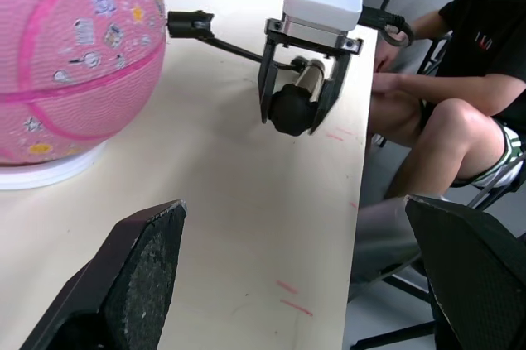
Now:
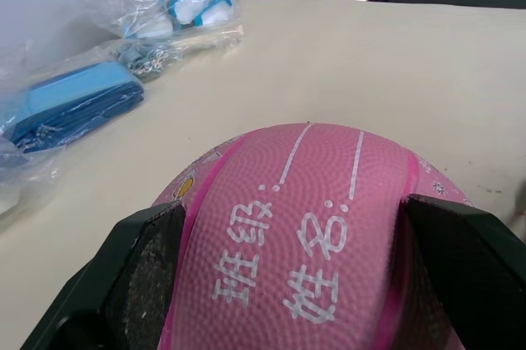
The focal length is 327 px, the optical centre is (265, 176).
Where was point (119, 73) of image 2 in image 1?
out of view
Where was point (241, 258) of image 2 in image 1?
out of view
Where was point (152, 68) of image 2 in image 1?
out of view
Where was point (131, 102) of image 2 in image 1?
out of view
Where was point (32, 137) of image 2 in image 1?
out of view
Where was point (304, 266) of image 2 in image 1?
out of view
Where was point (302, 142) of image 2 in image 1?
out of view
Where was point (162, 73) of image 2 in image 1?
out of view
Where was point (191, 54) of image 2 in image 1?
out of view
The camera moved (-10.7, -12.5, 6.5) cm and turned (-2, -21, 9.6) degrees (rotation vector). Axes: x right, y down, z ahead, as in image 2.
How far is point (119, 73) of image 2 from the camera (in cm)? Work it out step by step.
Match in image 1: out of view, so can't triangulate
Estimated depth ≈ 40.9 cm
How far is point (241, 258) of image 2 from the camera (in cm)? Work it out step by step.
Match in image 1: out of view, so can't triangulate
Estimated depth ≈ 8.4 cm
